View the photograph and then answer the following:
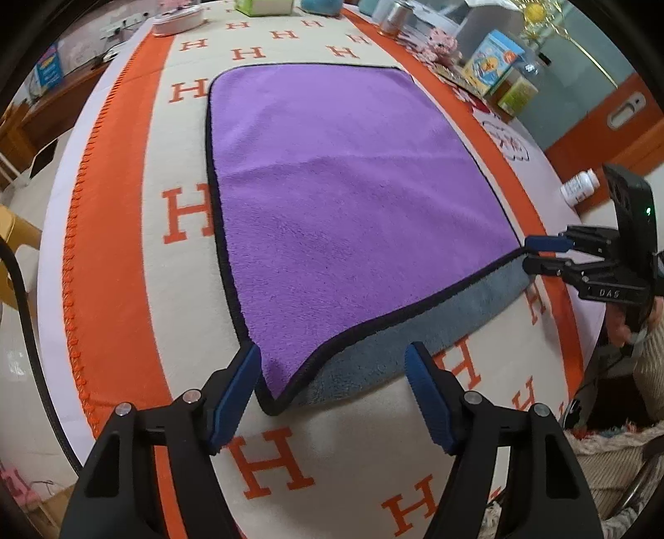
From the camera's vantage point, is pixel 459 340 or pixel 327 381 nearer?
pixel 327 381

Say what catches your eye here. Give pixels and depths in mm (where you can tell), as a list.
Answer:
- white bottle (579,186)
- purple towel (340,182): 188 mm

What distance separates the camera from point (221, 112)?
0.610ft

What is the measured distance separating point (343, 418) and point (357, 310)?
7.0 centimetres

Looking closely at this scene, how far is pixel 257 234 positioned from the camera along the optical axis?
15.8 centimetres

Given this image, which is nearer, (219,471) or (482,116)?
(219,471)

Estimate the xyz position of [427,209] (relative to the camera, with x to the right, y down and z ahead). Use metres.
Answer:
(0.082, -0.052, 0.204)

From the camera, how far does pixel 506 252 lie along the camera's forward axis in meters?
0.217

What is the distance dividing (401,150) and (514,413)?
230mm

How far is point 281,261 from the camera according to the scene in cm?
15.7

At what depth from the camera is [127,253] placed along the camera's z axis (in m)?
0.133

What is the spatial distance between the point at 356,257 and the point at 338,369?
3.02 inches

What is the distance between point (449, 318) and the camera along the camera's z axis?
16.3cm

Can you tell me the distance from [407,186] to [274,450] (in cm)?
22.1

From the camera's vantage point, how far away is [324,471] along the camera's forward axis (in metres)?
0.122

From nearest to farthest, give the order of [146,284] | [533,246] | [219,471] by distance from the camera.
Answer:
[219,471], [146,284], [533,246]

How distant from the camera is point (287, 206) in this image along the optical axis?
0.559ft

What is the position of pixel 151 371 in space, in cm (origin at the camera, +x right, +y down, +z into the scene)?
(-10.9, 6.0, 11.6)
